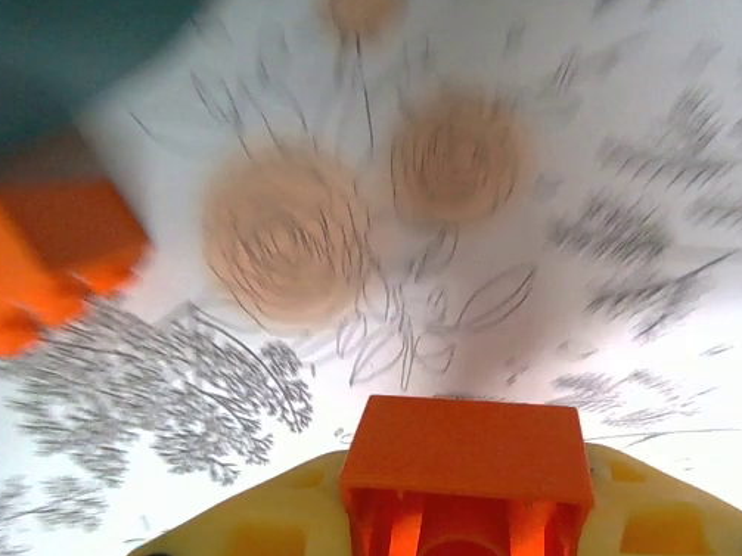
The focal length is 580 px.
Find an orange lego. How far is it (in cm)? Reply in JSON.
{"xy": [468, 494], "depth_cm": 6.4}
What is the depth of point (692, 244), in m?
0.119
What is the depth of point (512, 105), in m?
0.118
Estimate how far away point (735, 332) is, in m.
0.121
